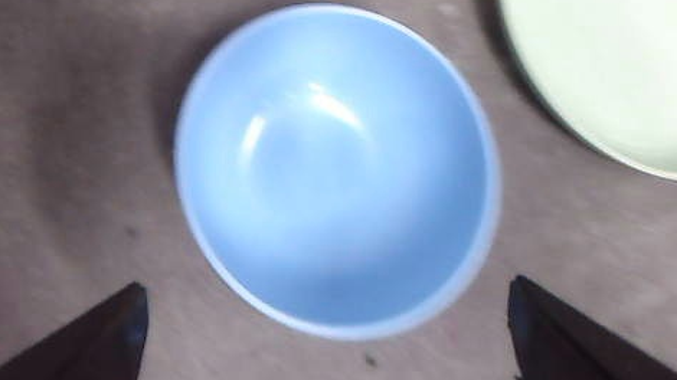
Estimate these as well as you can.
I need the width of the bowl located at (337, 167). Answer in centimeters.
Probably around 14.3 cm.
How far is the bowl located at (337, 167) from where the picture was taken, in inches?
It's 12.3 in away.
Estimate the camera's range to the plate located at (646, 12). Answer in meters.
It's roughly 0.399 m from the lens.
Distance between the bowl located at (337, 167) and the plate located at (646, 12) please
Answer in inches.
8.9 in or so.
